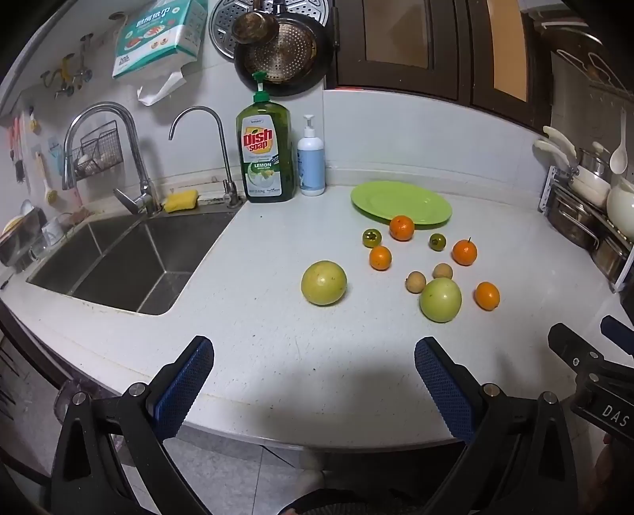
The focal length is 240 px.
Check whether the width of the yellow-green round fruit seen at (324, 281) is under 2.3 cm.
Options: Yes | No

No

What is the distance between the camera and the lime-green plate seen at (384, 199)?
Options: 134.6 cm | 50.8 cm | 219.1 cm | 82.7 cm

50.8 cm

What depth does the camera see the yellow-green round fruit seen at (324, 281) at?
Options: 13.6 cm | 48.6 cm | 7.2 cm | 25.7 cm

25.7 cm

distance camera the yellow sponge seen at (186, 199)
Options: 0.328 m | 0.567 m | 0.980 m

0.567 m

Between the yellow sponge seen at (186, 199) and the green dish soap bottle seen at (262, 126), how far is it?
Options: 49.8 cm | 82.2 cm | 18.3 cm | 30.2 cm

30.2 cm

